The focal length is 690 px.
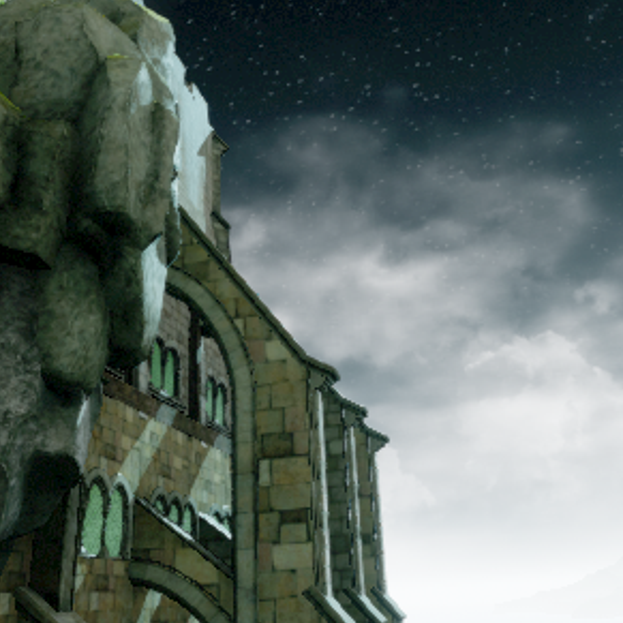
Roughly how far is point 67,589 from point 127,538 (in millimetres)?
3760

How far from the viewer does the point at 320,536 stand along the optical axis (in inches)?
650

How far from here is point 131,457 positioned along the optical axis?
18323 mm

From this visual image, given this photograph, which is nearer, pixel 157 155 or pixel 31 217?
pixel 31 217

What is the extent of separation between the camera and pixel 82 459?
1264 cm

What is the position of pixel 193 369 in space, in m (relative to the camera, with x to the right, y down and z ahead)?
(-4.02, 2.04, 23.58)

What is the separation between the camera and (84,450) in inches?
508

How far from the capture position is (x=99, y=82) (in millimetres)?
13445

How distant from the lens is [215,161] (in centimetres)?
3224

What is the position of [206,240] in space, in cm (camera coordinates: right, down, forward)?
(-307, -203, 2038)

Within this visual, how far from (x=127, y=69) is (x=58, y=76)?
56.7 inches

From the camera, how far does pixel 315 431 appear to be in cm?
1754

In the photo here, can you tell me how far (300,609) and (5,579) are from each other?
6.56m

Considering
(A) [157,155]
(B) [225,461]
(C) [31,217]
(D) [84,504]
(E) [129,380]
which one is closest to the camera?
(C) [31,217]

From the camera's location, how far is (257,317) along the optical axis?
62.7ft

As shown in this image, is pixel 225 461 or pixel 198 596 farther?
pixel 225 461

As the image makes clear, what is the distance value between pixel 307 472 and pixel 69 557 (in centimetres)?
586

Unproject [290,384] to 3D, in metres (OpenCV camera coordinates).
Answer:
(-0.55, 1.97, 18.12)

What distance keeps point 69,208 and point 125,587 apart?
32.2ft

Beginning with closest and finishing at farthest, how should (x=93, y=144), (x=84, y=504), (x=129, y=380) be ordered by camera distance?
(x=93, y=144), (x=84, y=504), (x=129, y=380)

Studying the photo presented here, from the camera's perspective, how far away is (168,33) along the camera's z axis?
1658 centimetres

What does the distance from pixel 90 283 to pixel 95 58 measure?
4624mm

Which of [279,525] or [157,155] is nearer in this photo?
[157,155]
